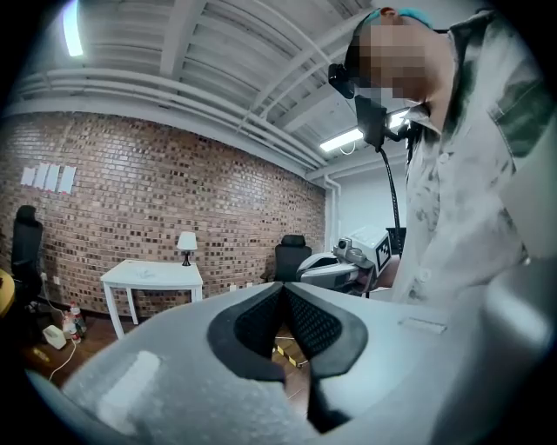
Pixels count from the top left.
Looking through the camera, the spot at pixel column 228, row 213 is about 65 in away.
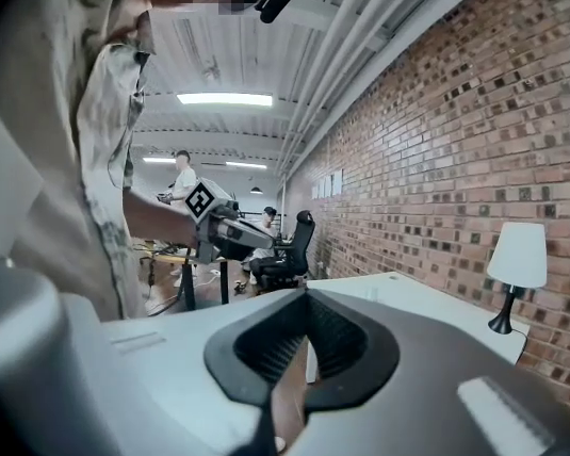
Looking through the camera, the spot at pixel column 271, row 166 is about 184 in away.
